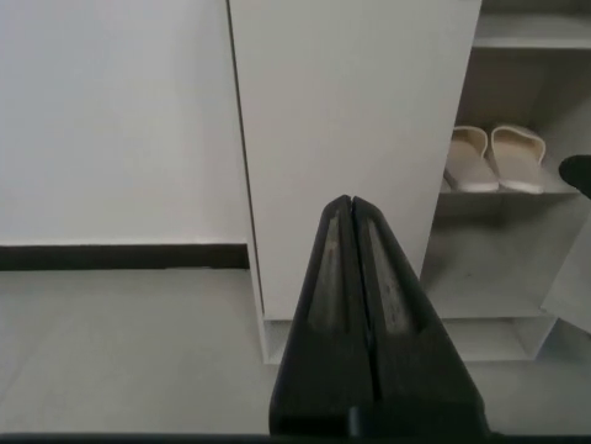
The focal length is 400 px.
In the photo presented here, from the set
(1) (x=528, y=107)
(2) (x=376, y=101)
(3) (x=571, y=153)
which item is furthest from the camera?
(1) (x=528, y=107)

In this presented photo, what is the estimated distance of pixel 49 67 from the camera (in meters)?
0.640

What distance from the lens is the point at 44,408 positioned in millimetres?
652

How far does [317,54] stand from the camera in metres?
0.395

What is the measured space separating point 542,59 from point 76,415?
93.4 centimetres

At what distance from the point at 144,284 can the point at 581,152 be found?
31.86 inches

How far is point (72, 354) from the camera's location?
2.385ft

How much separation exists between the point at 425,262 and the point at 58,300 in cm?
71.9

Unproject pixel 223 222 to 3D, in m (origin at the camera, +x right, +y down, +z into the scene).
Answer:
(-0.145, 0.001, 0.827)

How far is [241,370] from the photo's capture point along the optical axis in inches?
27.35

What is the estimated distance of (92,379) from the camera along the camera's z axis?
2.259 ft

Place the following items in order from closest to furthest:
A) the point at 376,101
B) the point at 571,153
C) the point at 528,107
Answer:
the point at 376,101
the point at 571,153
the point at 528,107

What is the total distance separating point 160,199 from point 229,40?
1.541ft

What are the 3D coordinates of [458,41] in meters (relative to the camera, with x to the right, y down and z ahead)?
(0.159, -0.176, 0.383)

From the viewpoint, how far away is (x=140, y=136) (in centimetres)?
71.1

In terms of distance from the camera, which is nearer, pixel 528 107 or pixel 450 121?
pixel 450 121

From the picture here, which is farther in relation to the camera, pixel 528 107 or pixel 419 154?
pixel 528 107

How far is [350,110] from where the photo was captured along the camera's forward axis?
1.403ft

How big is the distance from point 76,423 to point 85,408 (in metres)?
0.026

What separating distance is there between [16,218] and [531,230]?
0.964 m

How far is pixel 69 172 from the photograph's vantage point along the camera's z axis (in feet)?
2.477

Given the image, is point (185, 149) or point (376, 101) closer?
point (376, 101)

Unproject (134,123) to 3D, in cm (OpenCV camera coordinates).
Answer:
(-27.1, -16.6, 69.8)
